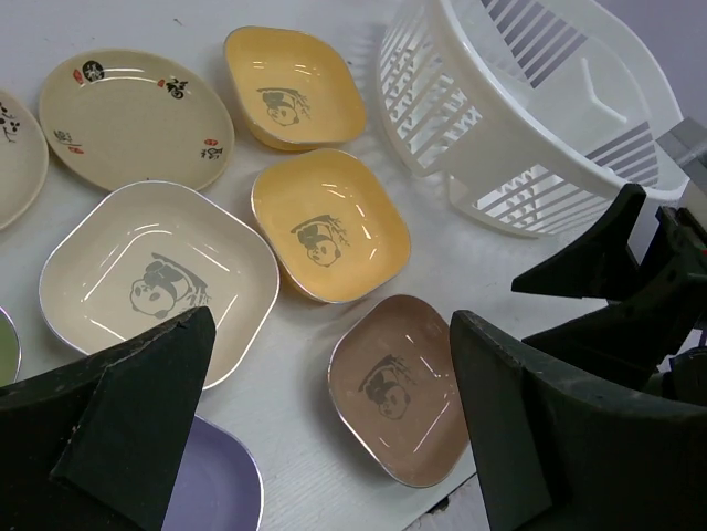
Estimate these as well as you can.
(1) left or right to line up w/ the cream square plate at pixel x=158, y=251?
Solution: The cream square plate at pixel x=158, y=251? left.
(2) To center the gripper on the cream round plate at pixel x=126, y=115, go left or right?
Solution: Left for the cream round plate at pixel x=126, y=115.
(3) Say how far the tool tip is from the yellow plate at pixel x=335, y=229. Give it in inches.
Solution: 11.5 inches from the fingertips.
(4) How much further along its pointing direction must the tool tip go to reach the level of the cream round plate at pixel x=126, y=115? Give it in inches.
Solution: Roughly 10.1 inches.
(5) How far in front of the tool tip does the cream square plate at pixel x=158, y=251 sit along the tool axis, ignoring sideways offset? Give it in inches.
Solution: Still 5.8 inches.
